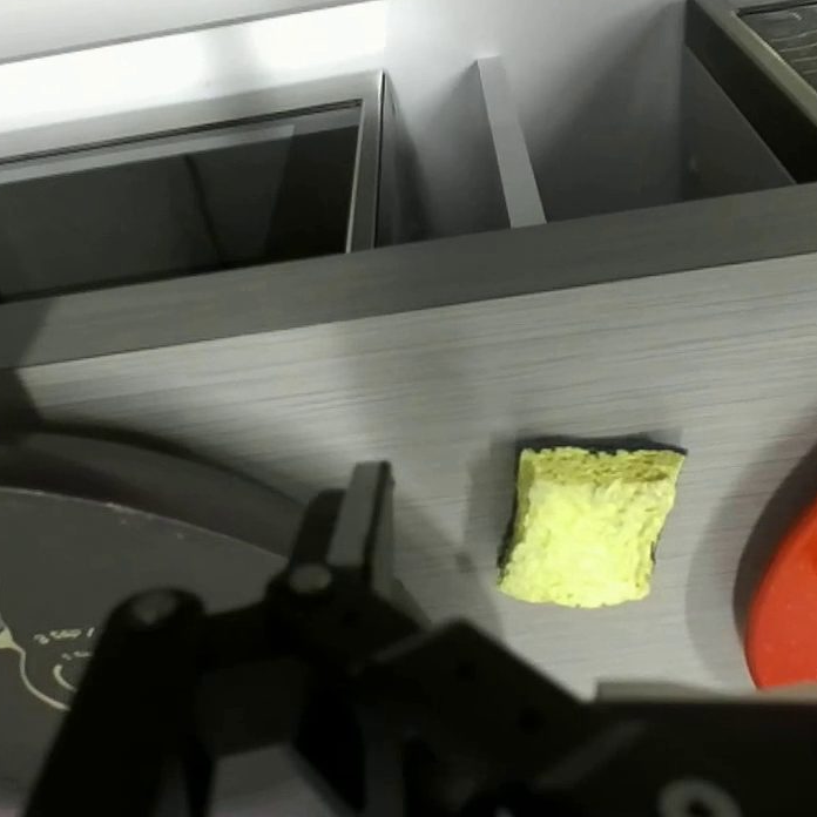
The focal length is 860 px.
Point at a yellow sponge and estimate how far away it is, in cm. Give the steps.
Position in the image: (596, 495)
Edge pixels: (515, 511), (659, 534)
Size in the image = sqrt((659 - 515)**2 + (534 - 511)**2) = 146 px
Physical size ~ 4.9 cm
Distance from the camera = focal length * physical size / size in the image = 860 * 4.9 / 146 = 28.9 cm
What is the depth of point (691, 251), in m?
0.245
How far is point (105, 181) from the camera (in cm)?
53.2
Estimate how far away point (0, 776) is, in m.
0.387
